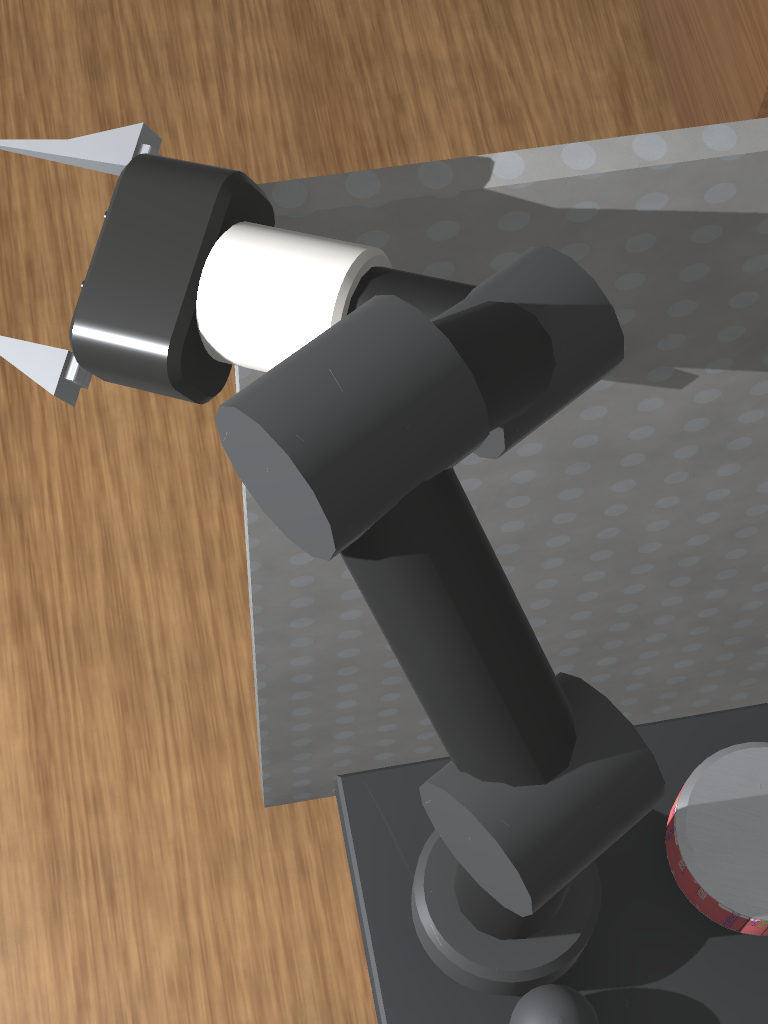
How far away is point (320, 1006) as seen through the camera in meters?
1.660

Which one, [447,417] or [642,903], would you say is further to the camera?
[642,903]

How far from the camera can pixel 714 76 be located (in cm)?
196.2

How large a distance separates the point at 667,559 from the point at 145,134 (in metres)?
0.630

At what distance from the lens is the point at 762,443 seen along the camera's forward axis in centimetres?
124.9

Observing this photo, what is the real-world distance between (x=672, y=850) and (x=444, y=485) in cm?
30.2

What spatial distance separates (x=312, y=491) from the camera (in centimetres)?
61.7

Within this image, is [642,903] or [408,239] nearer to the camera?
[642,903]

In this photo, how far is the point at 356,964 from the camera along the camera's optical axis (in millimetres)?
1678

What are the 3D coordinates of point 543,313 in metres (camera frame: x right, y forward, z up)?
(0.066, 0.789, 0.083)

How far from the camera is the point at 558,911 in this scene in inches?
33.37

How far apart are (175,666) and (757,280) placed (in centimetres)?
88.6

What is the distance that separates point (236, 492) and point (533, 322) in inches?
44.17

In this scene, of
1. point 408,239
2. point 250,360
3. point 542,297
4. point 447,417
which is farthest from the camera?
point 408,239

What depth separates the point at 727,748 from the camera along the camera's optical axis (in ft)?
2.916

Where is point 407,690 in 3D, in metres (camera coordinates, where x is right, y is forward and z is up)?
(0.019, 1.536, -0.145)

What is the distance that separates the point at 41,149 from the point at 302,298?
0.180 metres

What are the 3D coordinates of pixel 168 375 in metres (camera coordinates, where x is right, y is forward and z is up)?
(-0.096, 0.845, 0.061)

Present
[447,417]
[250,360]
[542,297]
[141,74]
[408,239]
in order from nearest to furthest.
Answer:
[447,417]
[542,297]
[250,360]
[408,239]
[141,74]

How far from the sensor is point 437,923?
843 mm

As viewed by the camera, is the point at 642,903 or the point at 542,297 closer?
the point at 542,297

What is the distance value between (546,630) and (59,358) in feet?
2.223

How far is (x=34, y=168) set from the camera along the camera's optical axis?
2049 mm
